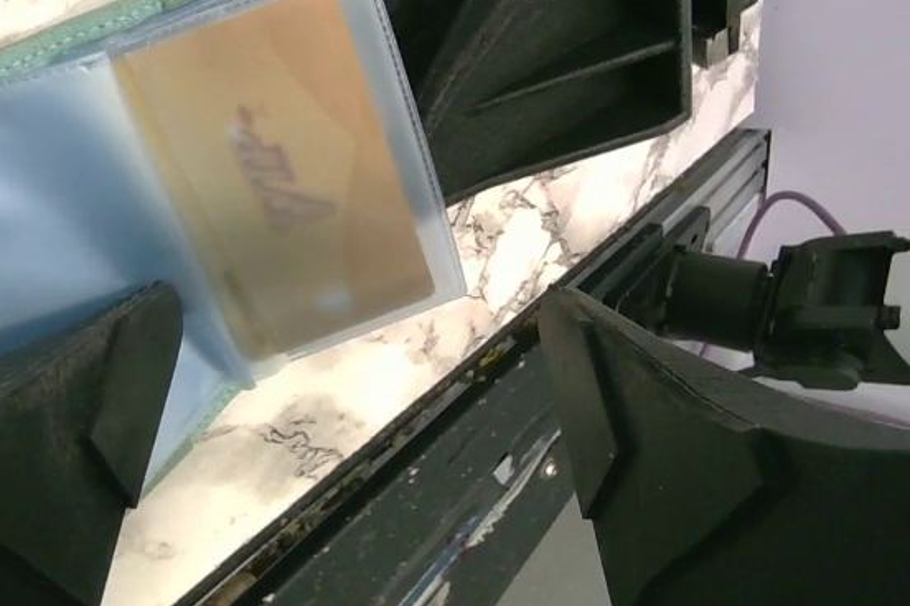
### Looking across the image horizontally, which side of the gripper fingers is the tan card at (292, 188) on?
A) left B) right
A

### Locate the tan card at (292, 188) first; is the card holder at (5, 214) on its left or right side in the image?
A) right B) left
B

